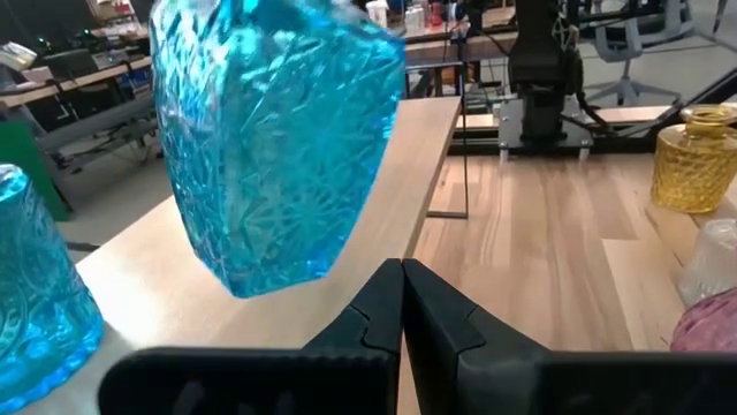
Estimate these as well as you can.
How far must the end effector move forward until its tips are level with the vase at (50, 312)?
=> 2.1 cm
vertical distance from gripper axis to the vase at (50, 312) (end-effector frame)?
=> 2.9 cm down
Looking at this frame, should the TCP go left to align with the vase at (50, 312)? Return a boolean.
=> true
